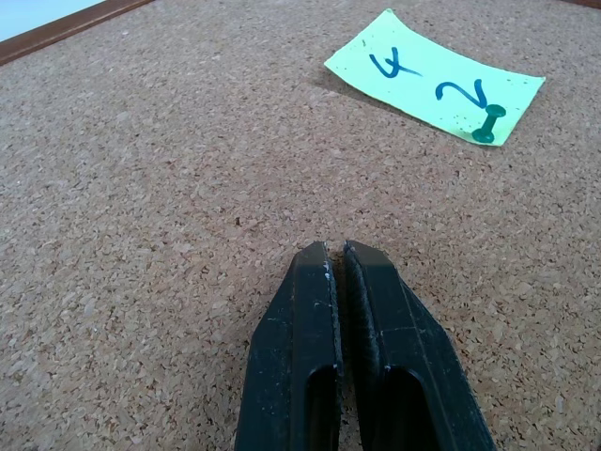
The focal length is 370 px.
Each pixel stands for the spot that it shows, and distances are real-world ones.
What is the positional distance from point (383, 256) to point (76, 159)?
0.117 metres

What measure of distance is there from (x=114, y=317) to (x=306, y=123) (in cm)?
9.5

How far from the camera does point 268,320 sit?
74mm

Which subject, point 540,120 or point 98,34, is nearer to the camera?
point 540,120

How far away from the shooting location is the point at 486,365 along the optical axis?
3.61 inches

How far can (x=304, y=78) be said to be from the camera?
6.46 inches

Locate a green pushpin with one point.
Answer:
(485, 126)

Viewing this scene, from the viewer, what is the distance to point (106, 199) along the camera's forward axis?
0.124m

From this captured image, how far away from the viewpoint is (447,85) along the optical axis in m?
0.156

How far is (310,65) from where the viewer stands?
0.170m

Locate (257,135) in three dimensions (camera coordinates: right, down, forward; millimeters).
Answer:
(-16, -35, 141)

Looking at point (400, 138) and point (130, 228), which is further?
point (400, 138)

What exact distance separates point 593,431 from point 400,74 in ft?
0.457

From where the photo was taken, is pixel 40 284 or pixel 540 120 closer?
pixel 40 284

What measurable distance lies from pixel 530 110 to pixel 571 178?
38 millimetres

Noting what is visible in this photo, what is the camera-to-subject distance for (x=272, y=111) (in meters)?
0.150

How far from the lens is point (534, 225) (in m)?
0.114

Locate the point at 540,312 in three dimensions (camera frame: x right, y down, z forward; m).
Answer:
(0.065, 0.023, 0.099)
